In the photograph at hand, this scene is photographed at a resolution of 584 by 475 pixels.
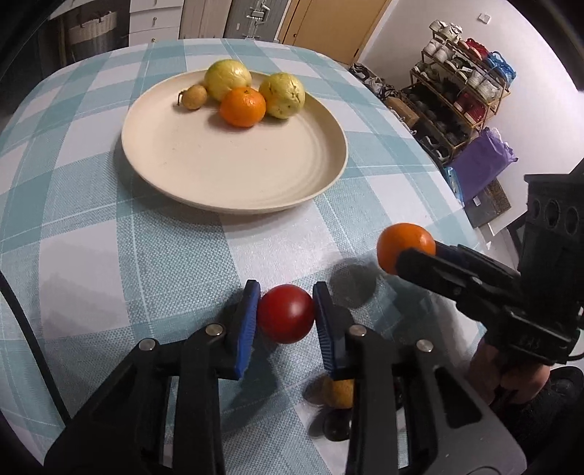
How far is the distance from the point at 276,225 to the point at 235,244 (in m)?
0.03

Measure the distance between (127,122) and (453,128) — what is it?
1.85 metres

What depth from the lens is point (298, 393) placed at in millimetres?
111

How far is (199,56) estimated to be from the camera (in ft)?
0.88

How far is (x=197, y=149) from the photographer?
17.0cm

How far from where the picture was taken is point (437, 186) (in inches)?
11.39

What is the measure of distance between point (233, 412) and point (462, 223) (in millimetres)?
368

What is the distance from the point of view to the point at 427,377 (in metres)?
0.05

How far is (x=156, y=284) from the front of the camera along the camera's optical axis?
117 millimetres

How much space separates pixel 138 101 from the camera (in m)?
0.14

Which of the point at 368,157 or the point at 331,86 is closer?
the point at 368,157

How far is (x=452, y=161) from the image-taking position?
1.24 metres

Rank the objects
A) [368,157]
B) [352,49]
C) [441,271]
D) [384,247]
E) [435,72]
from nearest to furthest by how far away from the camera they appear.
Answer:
1. [441,271]
2. [384,247]
3. [368,157]
4. [435,72]
5. [352,49]

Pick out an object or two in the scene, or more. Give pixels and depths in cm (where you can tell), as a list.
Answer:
- small yellowish fruit (339, 393): 9.8 cm
- cream plate (237, 171): 17.2 cm
- red tomato (287, 319): 10.2 cm
- counter (110, 255): 11.2 cm
- shoe rack (460, 95)
- small brown fruit (194, 96): 17.6 cm

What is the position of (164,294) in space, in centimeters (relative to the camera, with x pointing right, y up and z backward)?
(-7.3, -3.9, -11.6)

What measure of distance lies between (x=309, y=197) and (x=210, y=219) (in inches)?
2.72

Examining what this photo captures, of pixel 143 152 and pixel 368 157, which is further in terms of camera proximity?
pixel 368 157

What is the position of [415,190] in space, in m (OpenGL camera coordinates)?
(0.166, 0.051, -0.253)
